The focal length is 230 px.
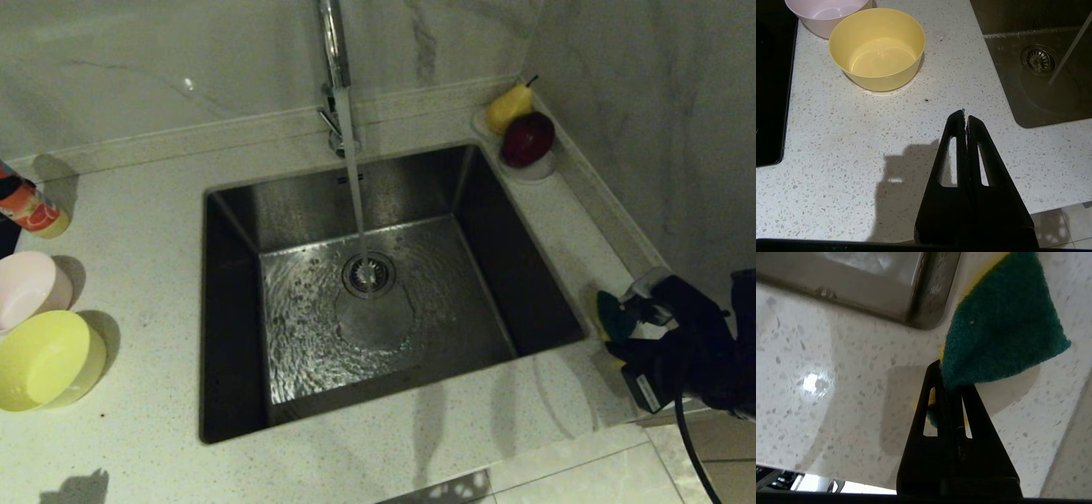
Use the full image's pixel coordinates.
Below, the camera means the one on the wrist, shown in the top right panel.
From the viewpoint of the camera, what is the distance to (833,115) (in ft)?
0.988

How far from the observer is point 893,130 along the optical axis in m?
0.290

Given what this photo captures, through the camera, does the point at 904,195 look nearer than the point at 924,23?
Yes

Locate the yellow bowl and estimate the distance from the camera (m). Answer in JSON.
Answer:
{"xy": [878, 49], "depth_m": 0.346}

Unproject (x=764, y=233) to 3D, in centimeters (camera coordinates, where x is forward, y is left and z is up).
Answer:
(24.2, 16.2, -11.0)

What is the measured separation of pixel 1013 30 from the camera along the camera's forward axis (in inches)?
26.05

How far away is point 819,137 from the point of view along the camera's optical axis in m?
0.288

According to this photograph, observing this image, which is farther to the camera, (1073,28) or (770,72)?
(1073,28)

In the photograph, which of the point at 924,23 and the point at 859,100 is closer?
the point at 859,100

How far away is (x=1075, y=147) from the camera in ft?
0.902

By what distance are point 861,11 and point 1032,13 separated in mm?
515

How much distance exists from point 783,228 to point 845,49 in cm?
22.7

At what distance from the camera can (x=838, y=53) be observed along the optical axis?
0.306 m

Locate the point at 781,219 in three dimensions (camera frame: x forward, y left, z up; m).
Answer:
(0.247, 0.148, -0.098)

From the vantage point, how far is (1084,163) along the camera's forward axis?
0.265 meters

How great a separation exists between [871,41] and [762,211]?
0.253m

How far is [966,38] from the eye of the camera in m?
0.363

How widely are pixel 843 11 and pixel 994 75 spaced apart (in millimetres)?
268
